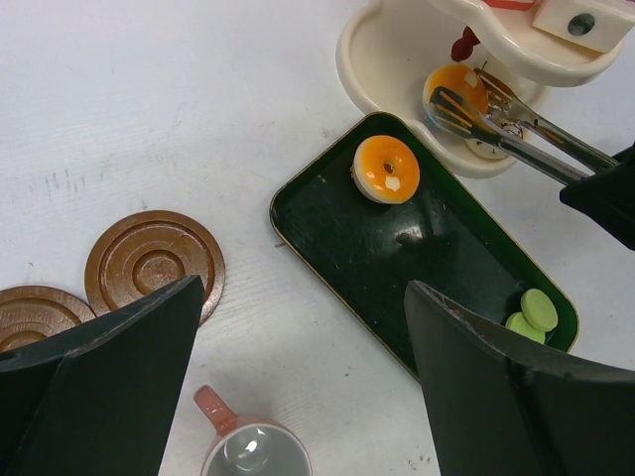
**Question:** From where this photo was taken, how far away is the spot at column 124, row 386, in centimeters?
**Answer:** 9.1 centimeters

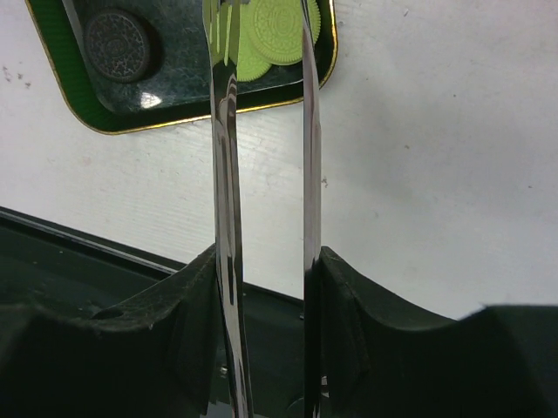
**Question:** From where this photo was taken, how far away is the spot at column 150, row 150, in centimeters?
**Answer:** 25.9 centimeters

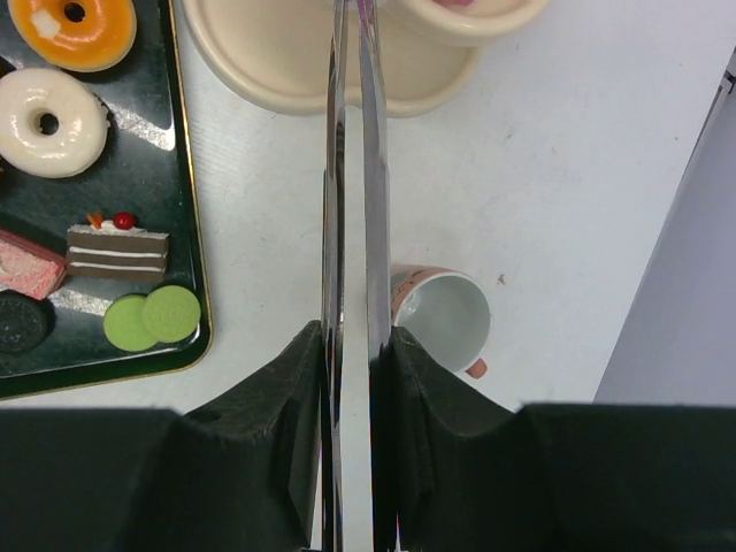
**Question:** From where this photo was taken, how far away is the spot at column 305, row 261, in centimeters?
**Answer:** 39.4 centimeters

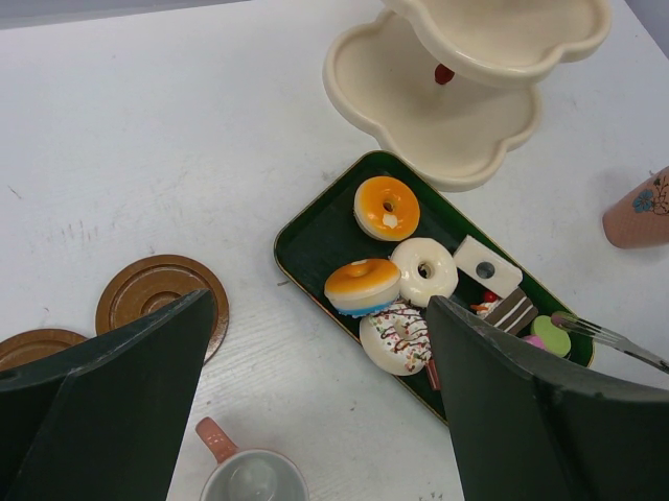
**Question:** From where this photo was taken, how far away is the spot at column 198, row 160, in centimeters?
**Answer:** 41.8 centimeters

